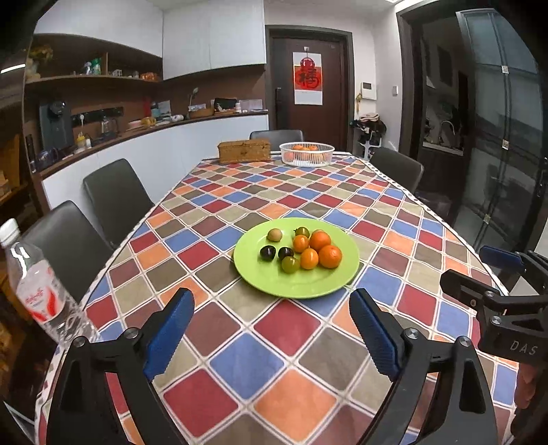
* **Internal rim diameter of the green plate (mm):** 197
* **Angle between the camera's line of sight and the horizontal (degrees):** 30
